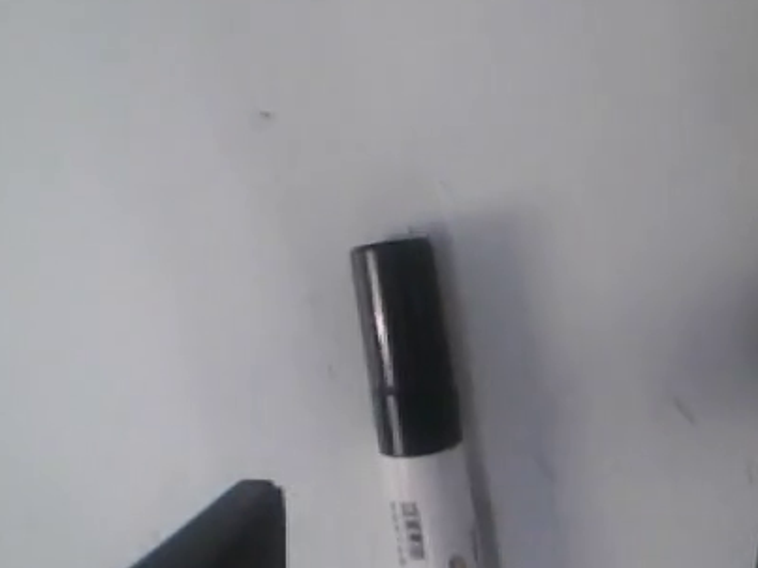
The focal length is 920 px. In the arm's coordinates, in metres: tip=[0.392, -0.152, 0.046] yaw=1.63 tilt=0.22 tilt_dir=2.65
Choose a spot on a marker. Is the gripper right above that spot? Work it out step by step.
Marker: pixel (429, 504)
Spot straight below the gripper: (497, 428)
Offset right in the image ≈ -0.013 m
Offset up in the image ≈ -0.009 m
Image right, in the arm's axes = (cos(yaw), sin(yaw)) = (cos(1.63), sin(1.63)) = (-0.059, 0.998)
Image up, in the arm's axes = (-sin(yaw), cos(yaw)) = (-0.998, -0.059)
Move = offset right × image right + offset up × image up = -0.013 × (-0.059, 0.998) + (-0.009) × (-0.998, -0.059) = (0.010, -0.012) m
Goal = tip + move = (0.392, -0.152) + (0.010, -0.012) = (0.402, -0.164) m
Distance to move = √(0.010² + (-0.012)²) = 0.016 m
Lined up (within 0.02 m)? 0.016 < 0.02, so yes
